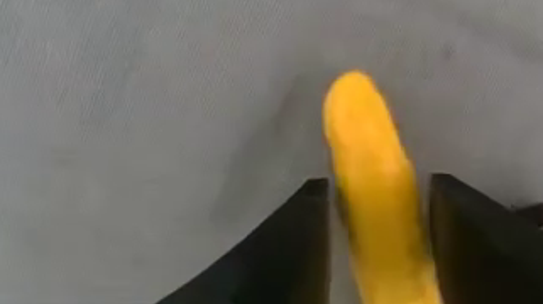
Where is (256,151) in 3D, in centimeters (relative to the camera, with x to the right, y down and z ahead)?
(-0.3, 0.0, 11.3)

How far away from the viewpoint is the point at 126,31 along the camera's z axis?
0.357 ft

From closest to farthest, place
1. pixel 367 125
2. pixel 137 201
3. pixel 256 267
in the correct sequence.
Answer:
pixel 256 267, pixel 367 125, pixel 137 201

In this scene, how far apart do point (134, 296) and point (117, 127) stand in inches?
1.44

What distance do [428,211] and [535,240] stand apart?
3.5 centimetres

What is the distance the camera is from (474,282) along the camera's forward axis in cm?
8.0

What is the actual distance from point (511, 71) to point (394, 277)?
4.8cm

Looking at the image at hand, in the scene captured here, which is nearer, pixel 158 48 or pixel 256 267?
pixel 256 267

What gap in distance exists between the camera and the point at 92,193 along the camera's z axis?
11.7 centimetres

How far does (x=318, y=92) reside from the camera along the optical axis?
0.110m

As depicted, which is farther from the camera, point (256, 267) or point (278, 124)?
point (278, 124)

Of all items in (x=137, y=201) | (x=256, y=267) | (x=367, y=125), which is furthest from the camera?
(x=137, y=201)

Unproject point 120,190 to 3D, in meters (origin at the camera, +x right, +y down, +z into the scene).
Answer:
(-0.030, 0.008, 0.117)

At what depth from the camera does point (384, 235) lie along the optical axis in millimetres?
99

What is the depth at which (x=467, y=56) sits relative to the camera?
0.348 feet

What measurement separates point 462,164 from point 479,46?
25 mm

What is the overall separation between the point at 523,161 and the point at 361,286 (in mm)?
43

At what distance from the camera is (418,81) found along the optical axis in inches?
4.25

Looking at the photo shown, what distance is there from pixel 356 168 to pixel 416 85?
0.079 feet

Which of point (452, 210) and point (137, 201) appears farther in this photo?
point (137, 201)

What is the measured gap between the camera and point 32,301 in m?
0.124

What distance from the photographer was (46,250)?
121 mm

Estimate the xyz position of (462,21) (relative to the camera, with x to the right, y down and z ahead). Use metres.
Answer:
(0.038, -0.026, 0.105)
